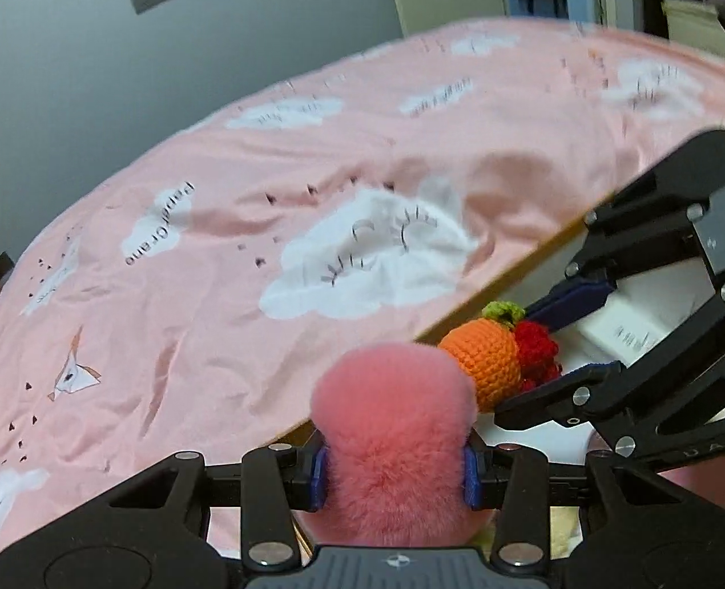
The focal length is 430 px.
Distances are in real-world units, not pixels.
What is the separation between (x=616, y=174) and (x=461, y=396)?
35.0 cm

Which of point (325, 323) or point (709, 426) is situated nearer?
point (709, 426)

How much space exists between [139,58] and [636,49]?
5.865ft

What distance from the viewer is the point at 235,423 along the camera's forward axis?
0.324m

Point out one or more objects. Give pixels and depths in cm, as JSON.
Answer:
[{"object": "pink cloud-print bedspread", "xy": [224, 290], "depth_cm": 42.7}, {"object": "white slim box", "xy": [635, 330], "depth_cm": 27.1}, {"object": "fluffy pink pompom", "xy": [393, 438], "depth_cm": 10.3}]

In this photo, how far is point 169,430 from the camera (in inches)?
13.15

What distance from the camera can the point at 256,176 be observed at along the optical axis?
0.614m

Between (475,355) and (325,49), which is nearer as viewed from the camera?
(475,355)

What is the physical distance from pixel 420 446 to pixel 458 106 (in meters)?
0.692

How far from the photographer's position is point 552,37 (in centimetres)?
83.5

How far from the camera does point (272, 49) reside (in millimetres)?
1700

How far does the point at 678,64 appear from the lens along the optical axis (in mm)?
509

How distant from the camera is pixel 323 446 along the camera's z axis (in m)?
0.108

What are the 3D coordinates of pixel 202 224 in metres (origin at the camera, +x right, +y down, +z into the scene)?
(-0.235, -0.105, 0.590)

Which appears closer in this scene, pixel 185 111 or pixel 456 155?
pixel 456 155

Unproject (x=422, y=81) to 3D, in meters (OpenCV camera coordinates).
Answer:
(0.119, -0.455, 0.818)

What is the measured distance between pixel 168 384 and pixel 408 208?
302 millimetres

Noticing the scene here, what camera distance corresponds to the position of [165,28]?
1.428 m
